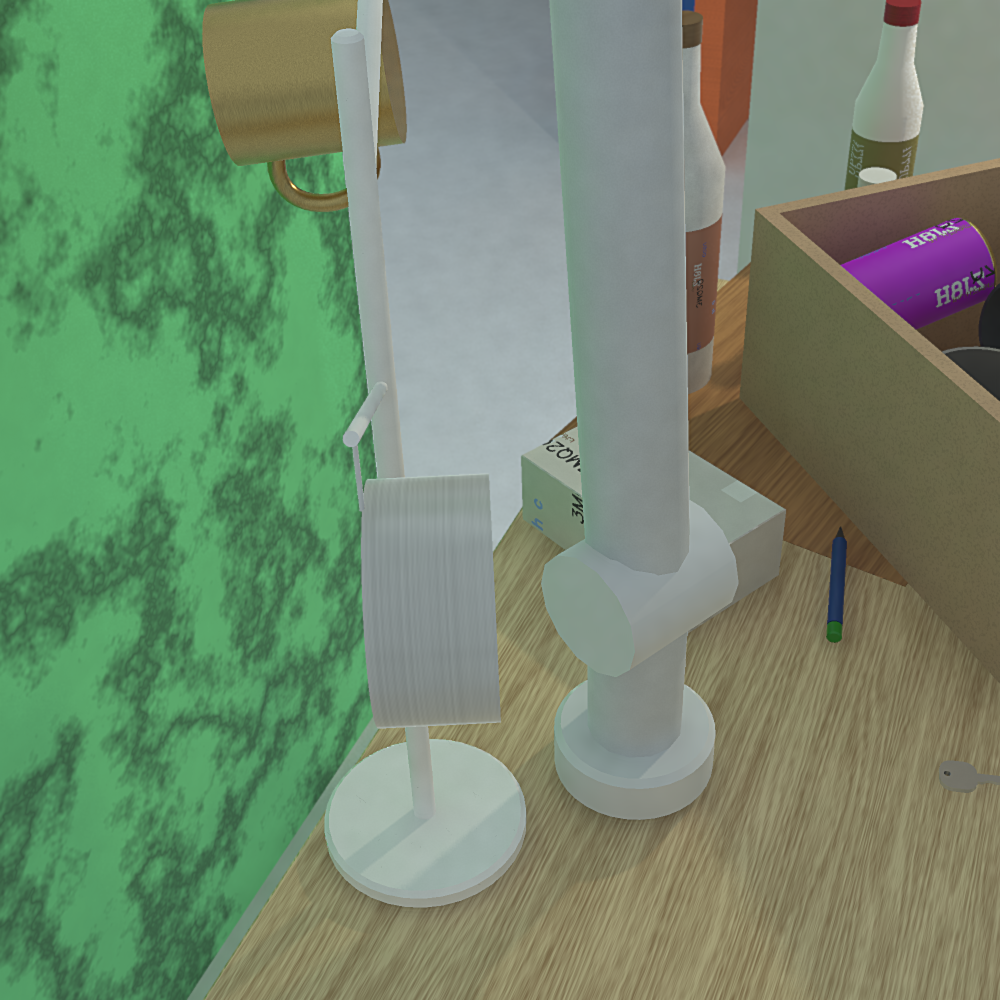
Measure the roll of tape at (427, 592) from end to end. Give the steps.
Physical size ≈ 9.5 cm
Edges: (422, 477), (434, 725)
Size in the image = √((434 − 422)² + (725 − 477)²) = 248 px
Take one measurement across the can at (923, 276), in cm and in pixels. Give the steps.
Physical size ≈ 6.5 cm
Edges: (908, 237), (941, 318)
Size in the image = √((941 − 908)² + (318 − 237)²) = 87 px
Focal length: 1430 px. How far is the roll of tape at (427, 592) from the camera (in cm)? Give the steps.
Distance from the camera = focal length × physical size / size in the image = 1430 × 9.5 / 248 = 54.8 cm
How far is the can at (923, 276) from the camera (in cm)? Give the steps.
Distance from the camera = focal length × physical size / size in the image = 1430 × 6.5 / 87 = 106.8 cm
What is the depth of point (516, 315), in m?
2.604
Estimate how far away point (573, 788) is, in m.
0.843
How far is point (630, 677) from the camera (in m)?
0.789
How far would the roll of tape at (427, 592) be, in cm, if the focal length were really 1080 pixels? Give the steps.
Distance from the camera = focal length × physical size / size in the image = 1080 × 9.5 / 248 = 41.4 cm
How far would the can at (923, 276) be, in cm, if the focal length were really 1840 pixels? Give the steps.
Distance from the camera = focal length × physical size / size in the image = 1840 × 6.5 / 87 = 137.5 cm
